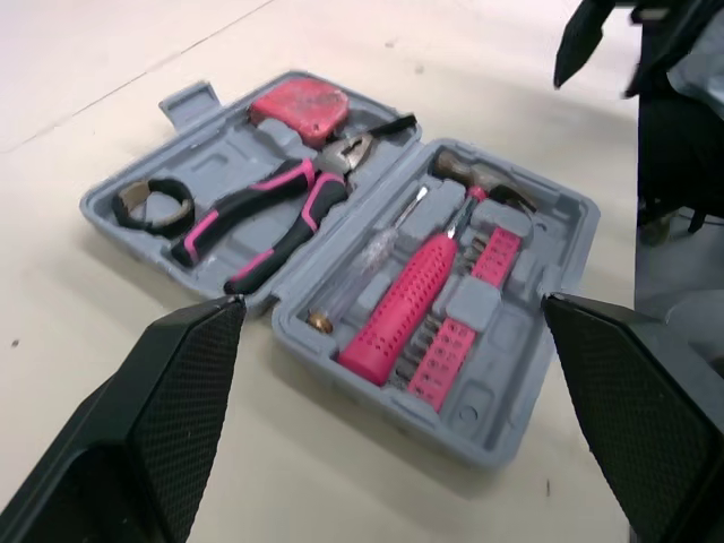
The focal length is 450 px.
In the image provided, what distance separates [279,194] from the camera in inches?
10.41

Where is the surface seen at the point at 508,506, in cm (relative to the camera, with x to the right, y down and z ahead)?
(6.0, 9.5, 18.2)

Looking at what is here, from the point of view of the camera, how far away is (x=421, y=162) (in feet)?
0.958

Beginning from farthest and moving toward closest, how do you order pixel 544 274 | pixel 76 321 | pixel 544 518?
pixel 544 274, pixel 76 321, pixel 544 518

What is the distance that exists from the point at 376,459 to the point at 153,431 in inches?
5.65

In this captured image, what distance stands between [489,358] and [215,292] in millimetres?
136

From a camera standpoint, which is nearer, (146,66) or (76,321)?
(76,321)

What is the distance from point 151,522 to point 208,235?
189 millimetres

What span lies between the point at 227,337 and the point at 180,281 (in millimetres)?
139

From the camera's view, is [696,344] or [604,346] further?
[696,344]

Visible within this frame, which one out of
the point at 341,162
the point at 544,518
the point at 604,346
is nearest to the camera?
the point at 604,346

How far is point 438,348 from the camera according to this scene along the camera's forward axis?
0.205 meters

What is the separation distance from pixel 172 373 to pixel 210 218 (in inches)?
7.33

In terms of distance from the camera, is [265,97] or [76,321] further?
[265,97]

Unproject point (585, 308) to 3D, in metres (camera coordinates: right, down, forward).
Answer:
(0.043, 0.006, 0.086)

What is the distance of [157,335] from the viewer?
72mm

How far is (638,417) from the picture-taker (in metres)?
0.068

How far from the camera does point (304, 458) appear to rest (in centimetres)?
18.6

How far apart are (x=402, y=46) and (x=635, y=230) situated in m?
0.282

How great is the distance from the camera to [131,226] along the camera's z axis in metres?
0.237

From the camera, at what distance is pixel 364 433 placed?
194 millimetres

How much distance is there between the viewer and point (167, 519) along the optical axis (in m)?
0.065

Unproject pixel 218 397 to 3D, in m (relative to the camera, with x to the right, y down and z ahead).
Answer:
(-0.028, 0.024, 0.086)
